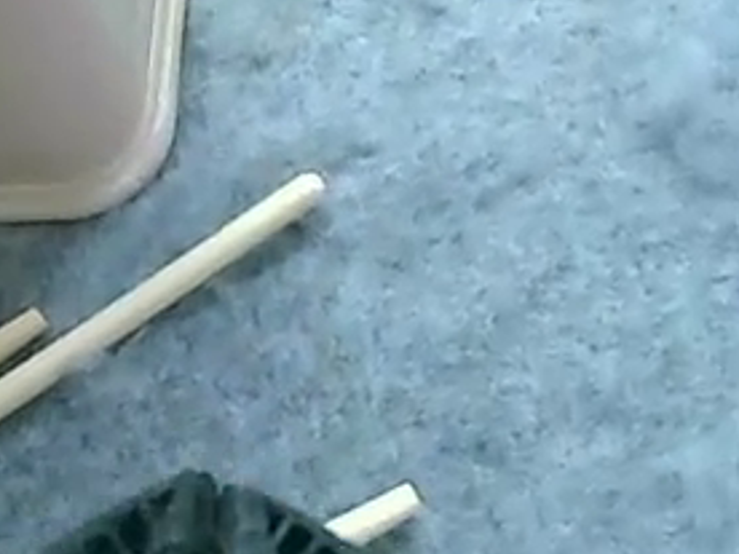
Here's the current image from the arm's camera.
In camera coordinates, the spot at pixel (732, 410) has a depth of 0.182 metres.
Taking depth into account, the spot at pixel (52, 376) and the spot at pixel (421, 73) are 0.084 metres apart.
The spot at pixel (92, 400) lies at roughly 0.193 metres from the camera.
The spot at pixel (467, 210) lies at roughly 0.203 metres from the camera.
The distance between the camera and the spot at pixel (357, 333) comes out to 0.194 metres.
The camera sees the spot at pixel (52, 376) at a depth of 0.194 metres.
